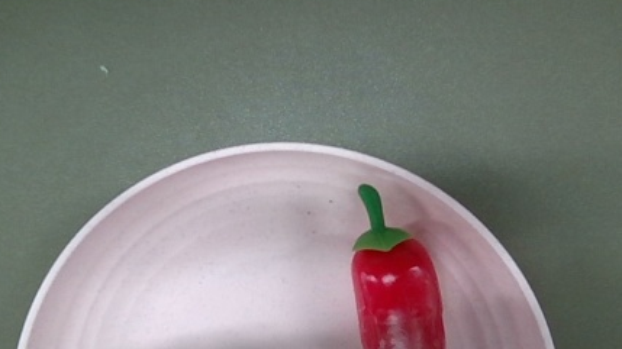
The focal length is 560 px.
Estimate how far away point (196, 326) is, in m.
0.221
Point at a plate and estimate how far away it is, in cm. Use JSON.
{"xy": [196, 301], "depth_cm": 22.1}
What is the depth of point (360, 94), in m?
0.221
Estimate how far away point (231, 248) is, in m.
0.219
